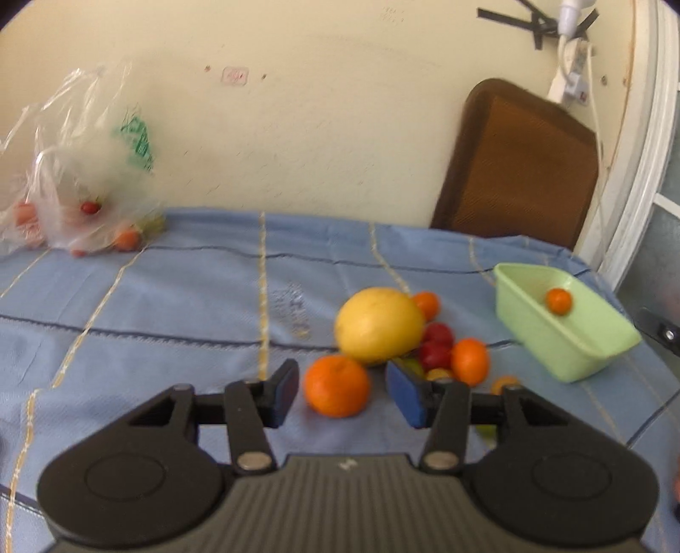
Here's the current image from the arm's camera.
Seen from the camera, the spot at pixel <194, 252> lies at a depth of 13.4 inches.
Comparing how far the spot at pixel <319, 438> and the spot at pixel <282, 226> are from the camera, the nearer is the spot at pixel <319, 438>.
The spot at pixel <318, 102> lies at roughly 14.5 inches from the camera.
